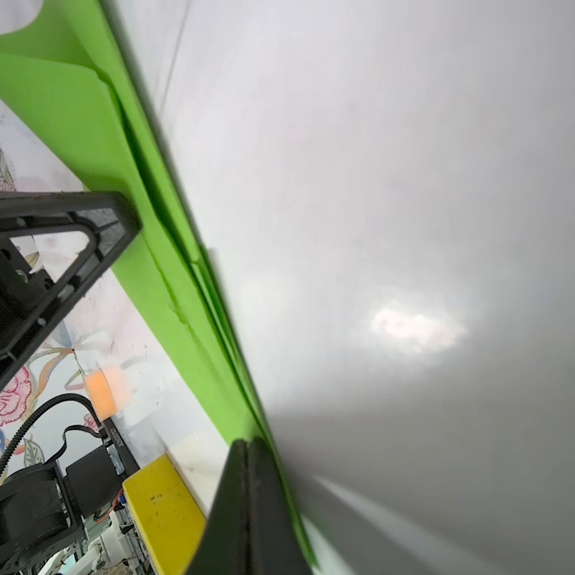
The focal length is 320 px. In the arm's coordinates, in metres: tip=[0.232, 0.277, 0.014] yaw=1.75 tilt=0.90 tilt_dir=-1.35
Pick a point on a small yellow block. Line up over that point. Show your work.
Small yellow block: pixel (166, 511)
Going straight down, the gripper lands at: (258, 445)
Offset right in the image ~ -0.060 m
Offset up in the image ~ -0.110 m
Image right, in the arm's axes = (cos(yaw), sin(yaw)) = (cos(1.75), sin(1.75)) = (-0.178, 0.984)
Image up, in the arm's axes = (-sin(yaw), cos(yaw)) = (-0.984, -0.178)
Move = offset right * image right + offset up * image up = -0.060 * (-0.178, 0.984) + (-0.110) * (-0.984, -0.178) = (0.119, -0.039) m
Goal = tip + move = (0.232, 0.277) + (0.119, -0.039) = (0.351, 0.238) m
Length of the move = sqrt(0.119**2 + (-0.039)**2) = 0.125 m
Lined up to begin with (within 0.02 m)? 0.125 >= 0.02, so no
